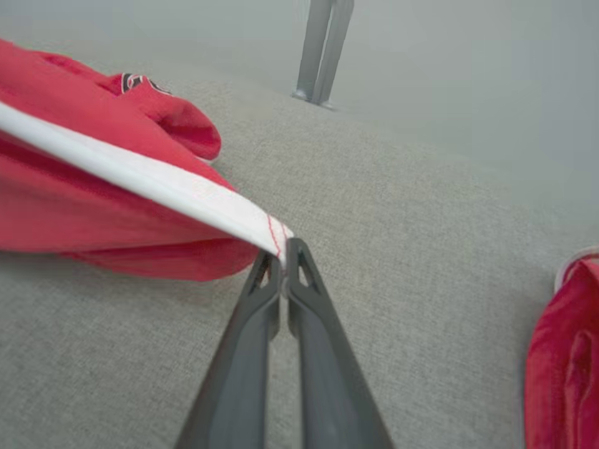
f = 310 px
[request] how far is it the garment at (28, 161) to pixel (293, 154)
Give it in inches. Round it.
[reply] about 8 in
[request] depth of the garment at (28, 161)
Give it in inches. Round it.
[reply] about 4 in
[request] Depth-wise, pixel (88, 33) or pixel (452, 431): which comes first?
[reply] pixel (452, 431)
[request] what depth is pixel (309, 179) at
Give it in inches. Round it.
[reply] about 10 in
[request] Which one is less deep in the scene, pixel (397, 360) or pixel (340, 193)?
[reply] pixel (397, 360)
